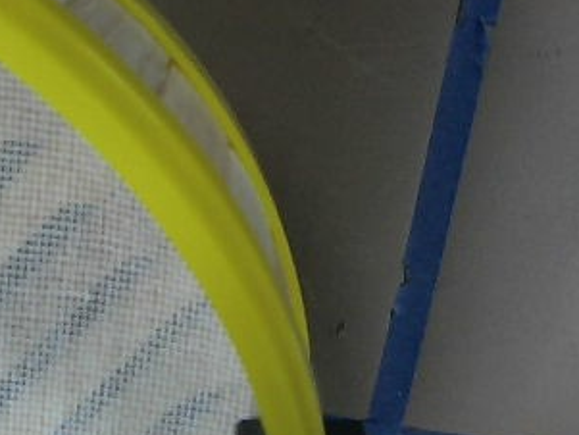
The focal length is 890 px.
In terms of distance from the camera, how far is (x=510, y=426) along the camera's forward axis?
0.261 m

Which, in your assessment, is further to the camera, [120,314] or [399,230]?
[399,230]

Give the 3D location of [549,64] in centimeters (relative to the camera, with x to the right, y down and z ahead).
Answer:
(6.5, -3.8, 22.7)

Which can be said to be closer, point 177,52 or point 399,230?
point 177,52

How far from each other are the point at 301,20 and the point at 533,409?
127 mm

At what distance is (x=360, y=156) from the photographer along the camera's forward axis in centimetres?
23.2

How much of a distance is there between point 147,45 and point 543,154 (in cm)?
13.7

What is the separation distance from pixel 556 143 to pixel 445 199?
0.103ft

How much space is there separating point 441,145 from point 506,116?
0.018m

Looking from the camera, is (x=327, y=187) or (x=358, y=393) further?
(x=358, y=393)

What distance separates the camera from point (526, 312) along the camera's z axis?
0.819 ft

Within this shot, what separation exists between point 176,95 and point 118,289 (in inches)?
1.90

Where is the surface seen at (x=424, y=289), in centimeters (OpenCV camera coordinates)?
(3.6, 1.9, 24.5)

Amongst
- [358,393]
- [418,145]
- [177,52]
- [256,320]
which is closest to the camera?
[256,320]

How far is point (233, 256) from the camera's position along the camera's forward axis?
4.67 inches

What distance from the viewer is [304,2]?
218 mm

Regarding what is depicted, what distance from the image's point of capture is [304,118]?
0.227 m

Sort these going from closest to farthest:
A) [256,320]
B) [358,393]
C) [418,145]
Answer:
[256,320]
[418,145]
[358,393]

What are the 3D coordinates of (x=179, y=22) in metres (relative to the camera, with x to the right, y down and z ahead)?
(-0.027, -0.048, 0.217)

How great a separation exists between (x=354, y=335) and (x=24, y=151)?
12.5 centimetres

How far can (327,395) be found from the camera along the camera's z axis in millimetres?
254

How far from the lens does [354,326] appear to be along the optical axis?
24.8cm

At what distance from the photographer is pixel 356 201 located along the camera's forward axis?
236 millimetres
